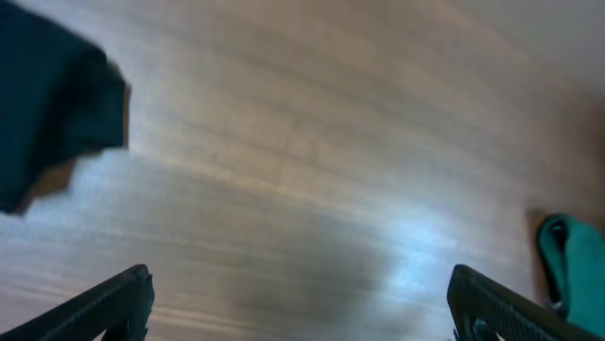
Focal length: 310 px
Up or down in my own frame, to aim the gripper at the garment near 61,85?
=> In the gripper's frame, pointing straight at the garment near 61,85 requires the gripper to move up.
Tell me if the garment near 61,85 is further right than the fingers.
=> no
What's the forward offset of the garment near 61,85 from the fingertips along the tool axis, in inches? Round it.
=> The remaining forward travel before the fingers are even with the garment near 61,85 is 7 inches.
